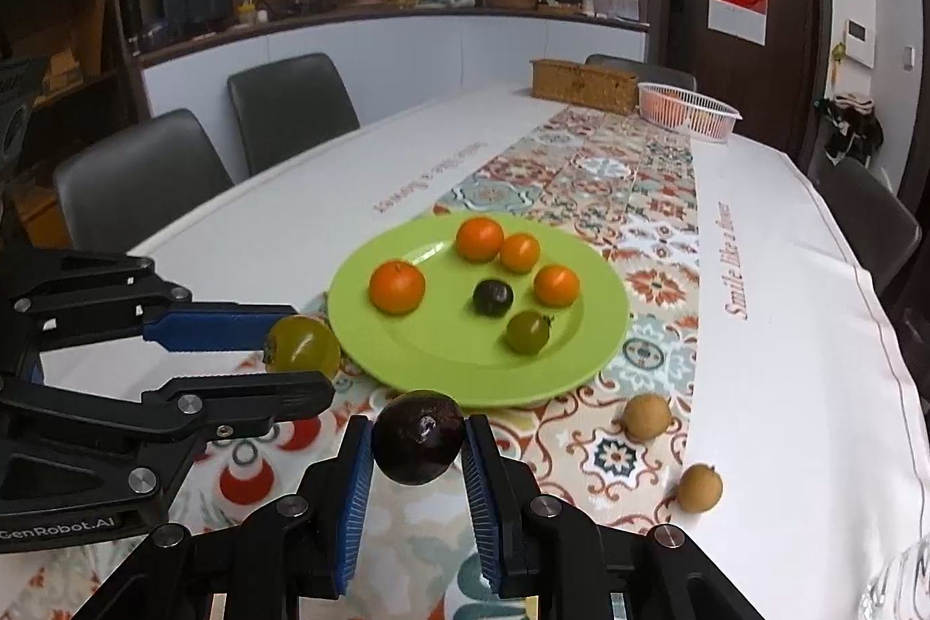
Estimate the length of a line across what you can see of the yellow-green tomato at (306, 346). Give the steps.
Physical size ≈ 2.6 cm
Edges: (265, 340), (339, 351)
Size in the image = √((339 − 265)² + (351 − 340)²) = 75 px
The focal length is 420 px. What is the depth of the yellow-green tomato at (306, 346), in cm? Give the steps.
Depth = focal length × physical size / size in the image = 420 × 2.6 / 75 = 14.6 cm
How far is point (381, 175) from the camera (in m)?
0.535
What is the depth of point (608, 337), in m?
0.254
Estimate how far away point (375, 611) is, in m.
0.156
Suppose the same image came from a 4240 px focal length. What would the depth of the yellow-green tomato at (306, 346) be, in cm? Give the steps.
Depth = focal length × physical size / size in the image = 4240 × 2.6 / 75 = 147.0 cm
